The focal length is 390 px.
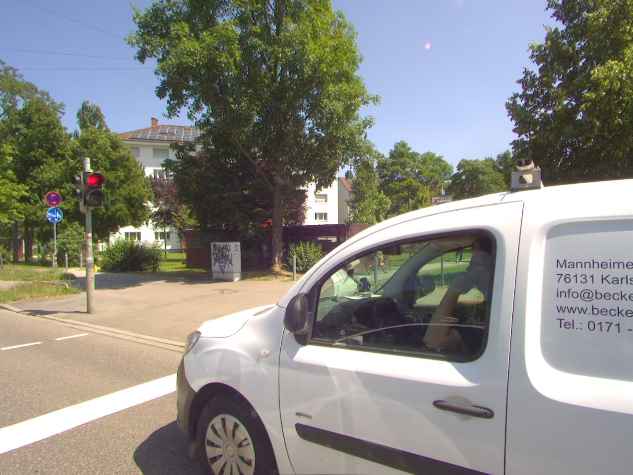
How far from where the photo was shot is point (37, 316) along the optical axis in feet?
28.0

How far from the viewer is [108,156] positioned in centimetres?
2947

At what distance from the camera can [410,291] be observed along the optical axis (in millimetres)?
3350

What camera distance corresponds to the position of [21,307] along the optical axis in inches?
376

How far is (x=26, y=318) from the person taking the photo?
331 inches

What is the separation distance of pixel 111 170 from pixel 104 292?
23781 mm

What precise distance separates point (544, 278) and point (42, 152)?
4020 centimetres

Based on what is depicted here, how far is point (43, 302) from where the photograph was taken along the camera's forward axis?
1013cm

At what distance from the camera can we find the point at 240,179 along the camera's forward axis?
16882mm

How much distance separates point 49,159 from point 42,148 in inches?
80.6

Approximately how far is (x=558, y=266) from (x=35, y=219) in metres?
41.4

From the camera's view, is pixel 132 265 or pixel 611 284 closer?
pixel 611 284

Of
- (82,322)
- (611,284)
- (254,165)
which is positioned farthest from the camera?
(254,165)

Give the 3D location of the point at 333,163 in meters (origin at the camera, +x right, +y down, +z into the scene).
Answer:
(0.73, -2.98, 16.36)

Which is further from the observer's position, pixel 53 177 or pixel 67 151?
pixel 67 151

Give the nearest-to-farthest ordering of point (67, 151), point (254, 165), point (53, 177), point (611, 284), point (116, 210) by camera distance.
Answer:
point (611, 284) → point (254, 165) → point (116, 210) → point (53, 177) → point (67, 151)

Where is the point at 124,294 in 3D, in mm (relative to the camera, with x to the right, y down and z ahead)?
(-5474, 1565, 11125)

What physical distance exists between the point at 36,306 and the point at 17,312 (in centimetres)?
46

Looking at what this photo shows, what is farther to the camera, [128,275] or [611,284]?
[128,275]

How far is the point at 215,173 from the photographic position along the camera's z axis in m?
16.1

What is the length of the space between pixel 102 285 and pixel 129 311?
5425 mm

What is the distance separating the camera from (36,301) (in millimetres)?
10239

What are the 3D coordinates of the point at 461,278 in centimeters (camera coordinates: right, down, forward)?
(70, 19, 184)
